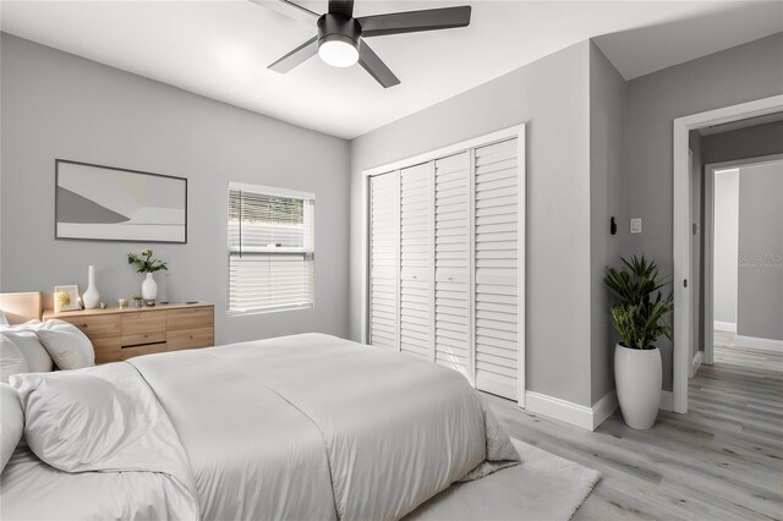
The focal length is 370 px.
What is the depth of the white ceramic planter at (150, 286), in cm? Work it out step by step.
Edge pixels: (149, 272), (149, 300)
Actual size ~ 22.9 cm
Size in pixels = 300 - 272 = 28 px
Distance from the camera = focal length * actual size / size in pixels = 370 * 22.9 / 28 = 302.6 cm
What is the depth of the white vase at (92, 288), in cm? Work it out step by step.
Edge pixels: (88, 265), (95, 308)
Actual size ~ 33.0 cm
Size in pixels = sqrt((95 - 88)**2 + (308 - 265)**2) = 44 px
Distance from the camera = focal length * actual size / size in pixels = 370 * 33.0 / 44 = 277.5 cm
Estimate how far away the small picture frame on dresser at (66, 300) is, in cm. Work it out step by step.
Edge pixels: (66, 284), (66, 311)
Actual size ~ 19.6 cm
Size in pixels = 311 - 284 = 27 px
Distance from the camera = focal length * actual size / size in pixels = 370 * 19.6 / 27 = 268.6 cm
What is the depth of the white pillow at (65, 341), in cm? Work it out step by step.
Edge pixels: (51, 319), (82, 367)
Actual size ~ 32.5 cm
Size in pixels = sqrt((82 - 51)**2 + (367 - 319)**2) = 57 px
Distance from the camera = focal length * actual size / size in pixels = 370 * 32.5 / 57 = 211.0 cm
